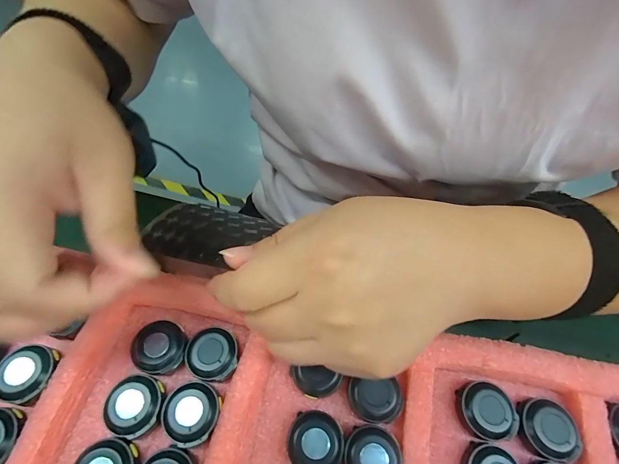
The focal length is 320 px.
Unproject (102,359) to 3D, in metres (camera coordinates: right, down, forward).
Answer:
(-0.120, 0.074, 0.189)

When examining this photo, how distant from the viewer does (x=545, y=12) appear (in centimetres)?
15.0

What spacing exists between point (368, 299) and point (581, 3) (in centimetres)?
16.0

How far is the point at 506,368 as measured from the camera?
0.19 meters

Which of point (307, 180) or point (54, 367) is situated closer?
point (54, 367)

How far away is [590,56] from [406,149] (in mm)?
94

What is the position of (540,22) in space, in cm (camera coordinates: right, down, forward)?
(10.9, -9.8, 15.3)

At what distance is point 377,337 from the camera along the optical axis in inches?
5.17

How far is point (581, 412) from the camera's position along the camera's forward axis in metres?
0.18

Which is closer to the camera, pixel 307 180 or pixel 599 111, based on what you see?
pixel 599 111

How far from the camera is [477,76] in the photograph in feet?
0.57

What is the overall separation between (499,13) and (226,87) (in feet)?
3.63

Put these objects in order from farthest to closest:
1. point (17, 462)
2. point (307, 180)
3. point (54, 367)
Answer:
point (307, 180), point (54, 367), point (17, 462)

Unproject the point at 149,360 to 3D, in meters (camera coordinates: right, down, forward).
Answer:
(-0.092, 0.074, 0.186)

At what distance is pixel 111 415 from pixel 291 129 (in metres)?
0.21

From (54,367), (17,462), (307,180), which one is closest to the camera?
(17,462)

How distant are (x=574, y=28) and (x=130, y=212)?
22.0 centimetres

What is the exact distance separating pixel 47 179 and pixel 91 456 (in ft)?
0.45

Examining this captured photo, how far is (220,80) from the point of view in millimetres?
1095

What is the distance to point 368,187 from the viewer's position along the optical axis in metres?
0.28

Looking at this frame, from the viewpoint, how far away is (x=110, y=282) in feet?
0.45

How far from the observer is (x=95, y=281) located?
0.13 m

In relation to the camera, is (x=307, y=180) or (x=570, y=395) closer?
(x=570, y=395)
